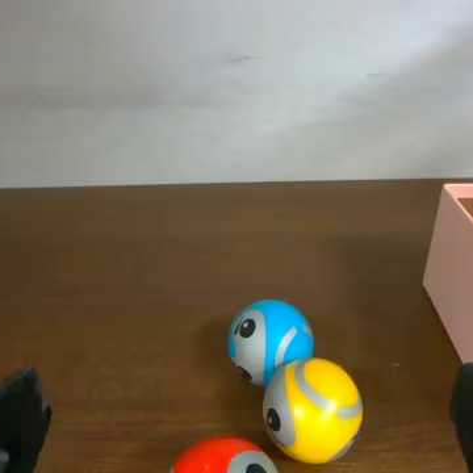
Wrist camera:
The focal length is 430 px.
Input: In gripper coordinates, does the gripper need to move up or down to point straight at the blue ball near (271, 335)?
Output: down
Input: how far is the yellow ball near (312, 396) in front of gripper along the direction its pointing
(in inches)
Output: around 4.0 in
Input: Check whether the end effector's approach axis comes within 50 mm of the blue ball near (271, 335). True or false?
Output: false
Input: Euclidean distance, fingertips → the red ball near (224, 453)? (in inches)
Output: around 5.1 in
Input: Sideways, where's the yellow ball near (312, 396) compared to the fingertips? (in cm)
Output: right 3.2 cm
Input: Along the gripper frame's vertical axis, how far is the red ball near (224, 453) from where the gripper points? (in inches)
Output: down 4.4 in
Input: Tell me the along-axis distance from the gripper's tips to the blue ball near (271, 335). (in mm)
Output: around 150 mm
